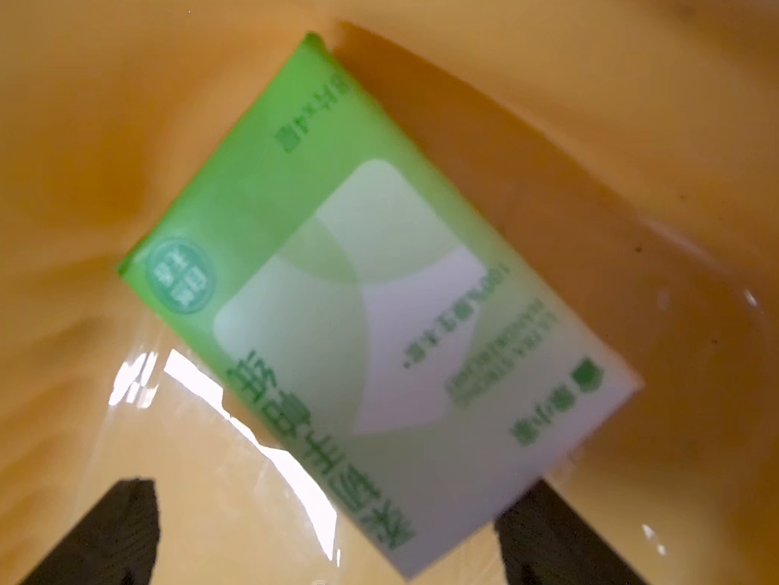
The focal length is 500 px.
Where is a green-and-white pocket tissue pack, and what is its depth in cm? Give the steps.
Position in the image: (363, 352)
Opposite edges: (215, 153), (529, 485)
Size in the image = sqrt((529 - 215)^2 + (485 - 153)^2) = 457 px
Physical size: about 6.8 cm
Distance from the camera = focal length * physical size / size in the image = 500 * 6.8 / 457 = 7.4 cm
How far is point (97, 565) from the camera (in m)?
0.078
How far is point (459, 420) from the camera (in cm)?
7.8
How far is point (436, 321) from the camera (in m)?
0.077
